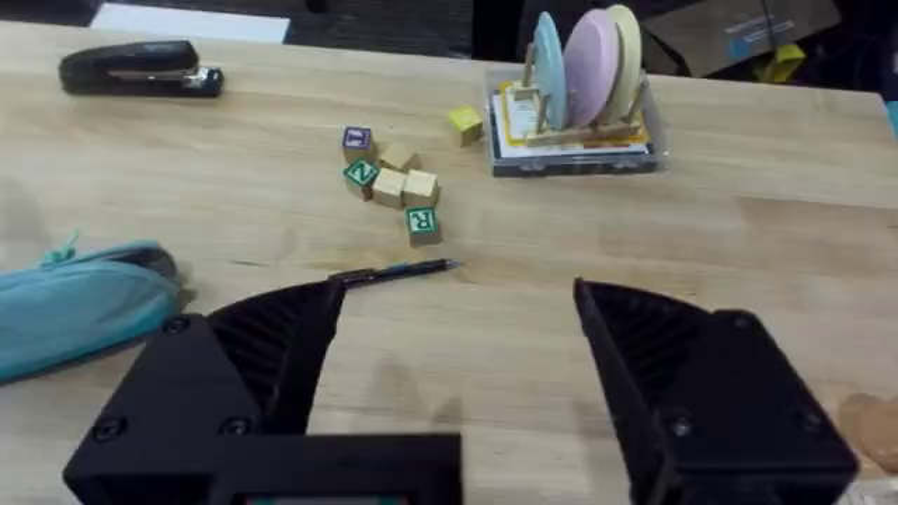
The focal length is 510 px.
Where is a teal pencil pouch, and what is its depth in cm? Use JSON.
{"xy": [86, 302], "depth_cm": 42.3}
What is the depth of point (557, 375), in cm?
48.3
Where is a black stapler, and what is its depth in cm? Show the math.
Pixel: (145, 69)
Endpoints: (140, 94), (141, 42)
Size in the image = √((141 - 140)² + (94 - 42)²) = 52 px
Physical size ≈ 6.4 cm
Distance from the camera = focal length × physical size / size in the image = 510 × 6.4 / 52 = 62.8 cm
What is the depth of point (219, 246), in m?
0.54
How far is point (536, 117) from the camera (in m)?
0.57
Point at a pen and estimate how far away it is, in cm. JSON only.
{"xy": [369, 275], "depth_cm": 51.8}
